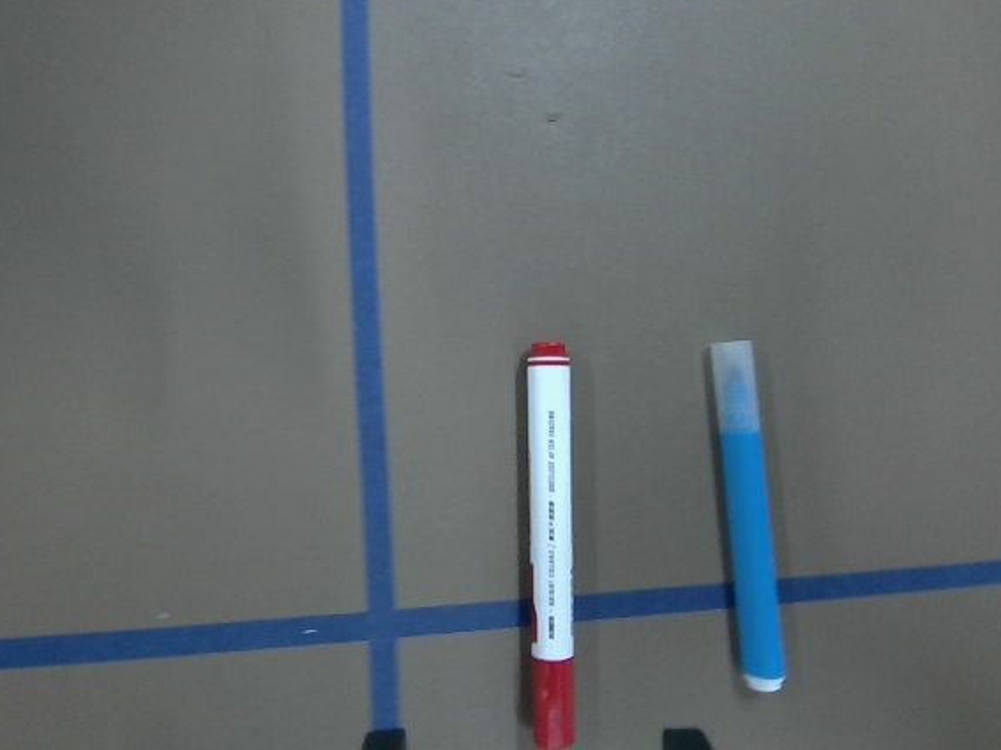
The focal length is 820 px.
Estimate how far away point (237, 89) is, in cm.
29.7
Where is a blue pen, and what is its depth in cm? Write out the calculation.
Location: (731, 357)
Opposite edges: (731, 343), (765, 691)
Size in pixels = √((765 - 731)² + (691 - 343)²) = 350 px
Physical size ≈ 13.1 cm
Distance from the camera = focal length · physical size / size in pixels = 820 · 13.1 / 350 = 30.7 cm
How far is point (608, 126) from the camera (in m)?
0.325
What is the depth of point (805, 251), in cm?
33.8
